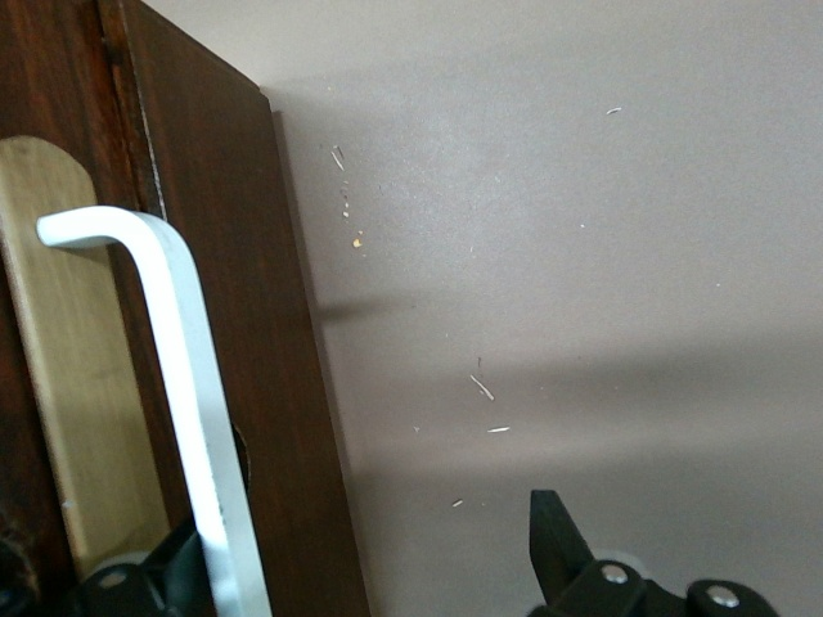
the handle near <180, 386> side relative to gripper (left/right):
Left
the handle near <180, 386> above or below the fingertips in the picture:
Above
